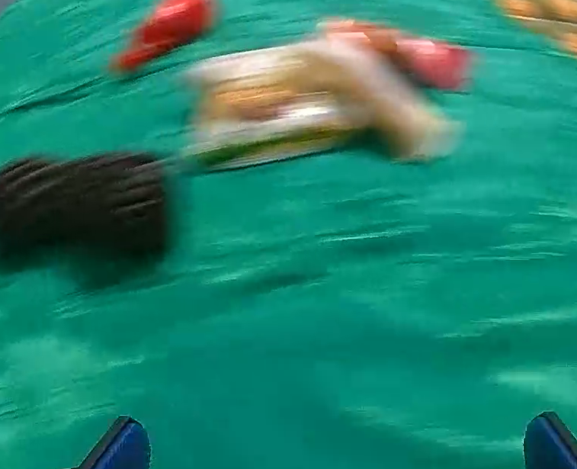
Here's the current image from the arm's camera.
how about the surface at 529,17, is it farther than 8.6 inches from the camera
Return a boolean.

True

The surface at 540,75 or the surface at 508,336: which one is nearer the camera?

surface at 508,336

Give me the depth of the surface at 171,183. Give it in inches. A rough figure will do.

8

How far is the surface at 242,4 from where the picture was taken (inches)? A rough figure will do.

18

